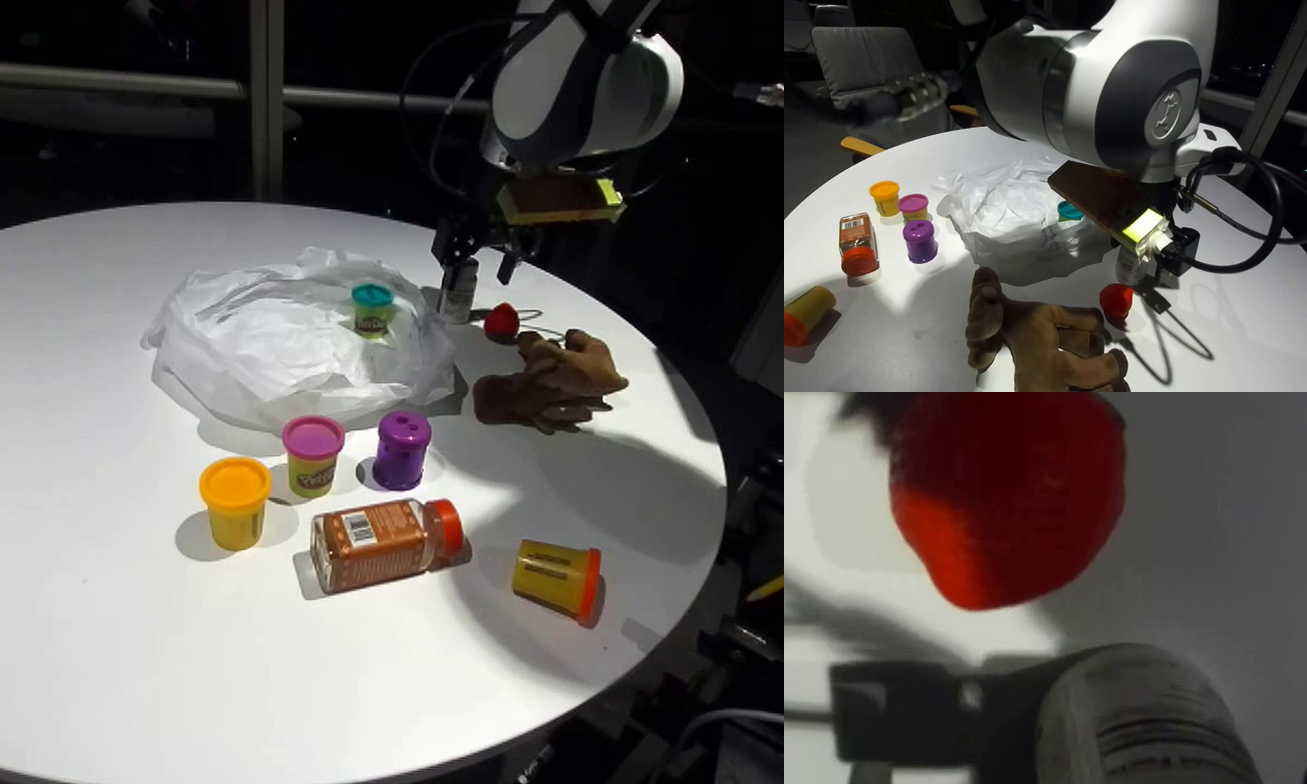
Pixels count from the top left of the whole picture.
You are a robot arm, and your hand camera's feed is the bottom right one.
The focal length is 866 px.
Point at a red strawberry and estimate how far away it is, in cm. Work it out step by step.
Location: (1005, 478)
Endpoints: (905, 542), (1111, 406)
Span in the image = √((1111 − 905)² + (542 − 406)²) = 247 px
Physical span ≈ 4.3 cm
Distance = focal length × physical span ÷ span in the image = 866 × 4.3 ÷ 247 = 15.1 cm
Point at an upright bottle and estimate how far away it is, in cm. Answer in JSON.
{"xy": [1160, 760], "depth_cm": 17.2}
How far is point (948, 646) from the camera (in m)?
0.212
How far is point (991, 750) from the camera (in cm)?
22.9
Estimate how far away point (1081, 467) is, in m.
0.145
